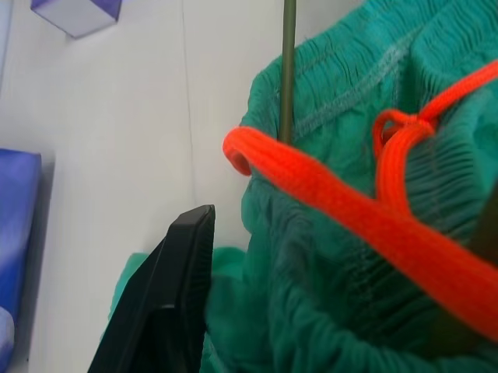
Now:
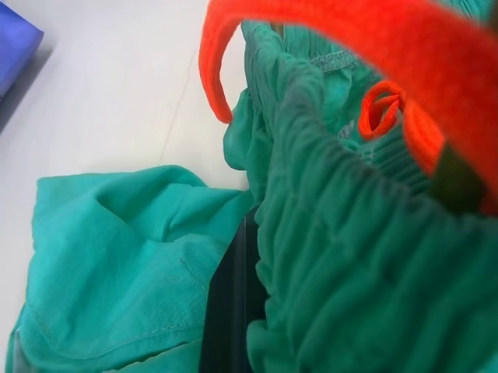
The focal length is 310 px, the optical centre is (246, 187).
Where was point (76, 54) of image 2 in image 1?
[75, 159]
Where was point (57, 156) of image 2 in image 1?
[98, 277]
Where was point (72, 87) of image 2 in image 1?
[84, 197]
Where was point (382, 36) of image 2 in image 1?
moved
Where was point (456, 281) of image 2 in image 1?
out of view
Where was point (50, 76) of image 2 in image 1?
[60, 189]
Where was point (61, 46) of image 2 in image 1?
[58, 153]
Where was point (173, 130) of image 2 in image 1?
hidden
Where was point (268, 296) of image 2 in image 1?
out of view
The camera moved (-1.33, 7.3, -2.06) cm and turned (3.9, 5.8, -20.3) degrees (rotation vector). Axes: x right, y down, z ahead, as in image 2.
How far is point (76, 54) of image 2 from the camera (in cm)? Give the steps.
In image 1: (75, 159)
Lens distortion: small
Corrected for the turn = (75, 159) rotated by (-3.9, -5.8, 20.3) degrees = (52, 113)
Parallax in y = 113 − 54 = 59 px
Pixels from centre = 113 − 187 = -74 px
Depth = (focal length × move down − pixels from centre × move ahead) / parallax = (310 × 7.3 − (-74) × (-2.06)) / 59 = (2263 − 152.44) / 59 = 2110.56 / 59 = 35.8 cm
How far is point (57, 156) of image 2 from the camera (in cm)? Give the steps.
In image 1: (98, 277)
Lens distortion: small
Corrected for the turn = (98, 277) rotated by (-3.9, -5.8, 20.3) degrees = (27, 238)
Parallax in y = 238 − 156 = 82 px
Pixels from centre = 238 − 187 = 51 px
Depth = (focal length × move down − pixels from centre × move ahead) / parallax = (310 × 7.3 − 51 × (-2.06)) / 82 = (2263 − (-105.06)) / 82 = 2368.06 / 82 = 28.9 cm
